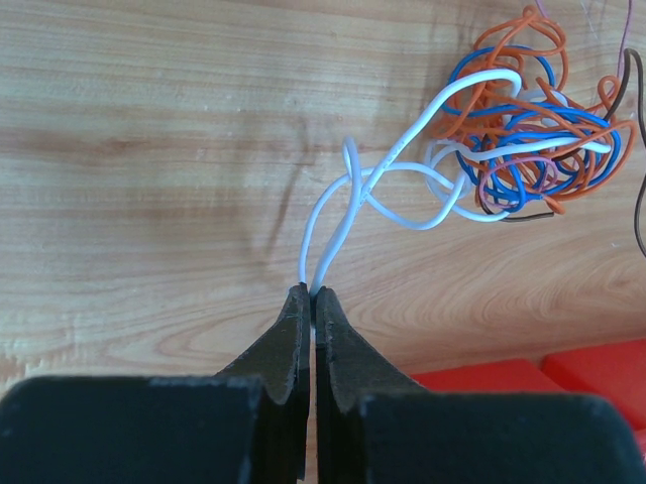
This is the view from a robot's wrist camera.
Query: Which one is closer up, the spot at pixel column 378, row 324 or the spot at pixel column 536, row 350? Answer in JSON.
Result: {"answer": "spot at pixel column 378, row 324"}
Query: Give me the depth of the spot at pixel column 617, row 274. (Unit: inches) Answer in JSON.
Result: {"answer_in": 10.9}
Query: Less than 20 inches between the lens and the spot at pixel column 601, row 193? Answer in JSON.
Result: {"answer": true}
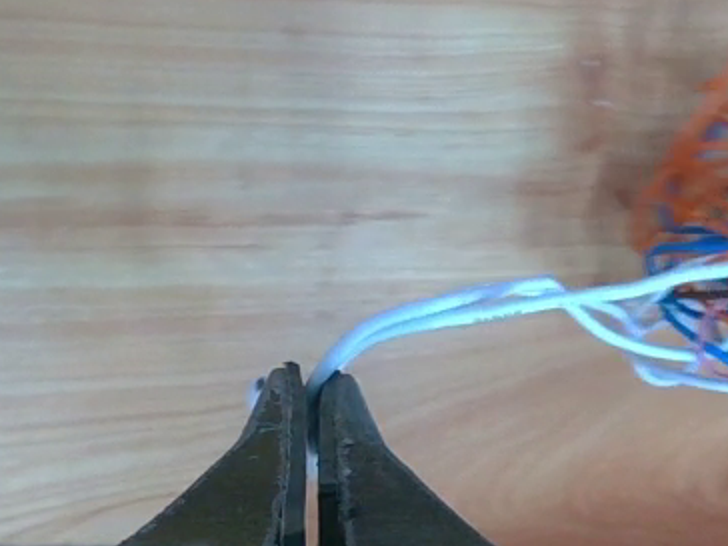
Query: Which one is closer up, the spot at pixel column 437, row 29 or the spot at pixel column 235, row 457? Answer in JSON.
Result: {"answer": "spot at pixel column 235, row 457"}
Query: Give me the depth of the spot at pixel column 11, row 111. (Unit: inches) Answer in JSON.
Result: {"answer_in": 6.7}
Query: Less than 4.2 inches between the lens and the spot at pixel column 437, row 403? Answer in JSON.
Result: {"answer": false}
